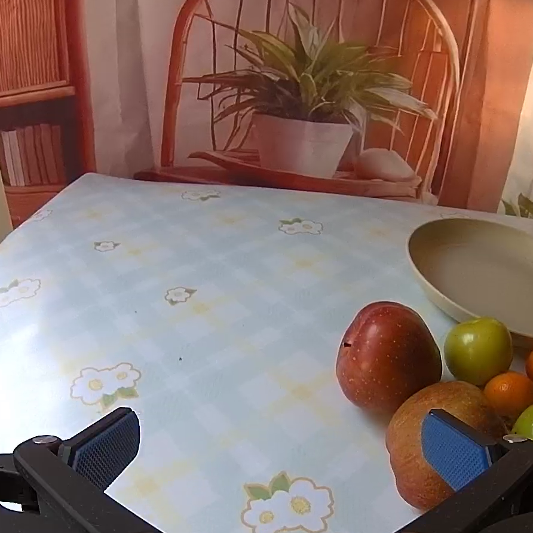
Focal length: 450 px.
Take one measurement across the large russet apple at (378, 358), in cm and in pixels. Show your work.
Real size ≈ 5.9 cm
Opposite edges: (339, 385), (426, 327)
Size in pixels = √((426 − 339)² + (385 − 327)²) = 105 px
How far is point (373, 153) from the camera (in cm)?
61.3
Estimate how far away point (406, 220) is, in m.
0.492
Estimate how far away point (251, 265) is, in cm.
39.5
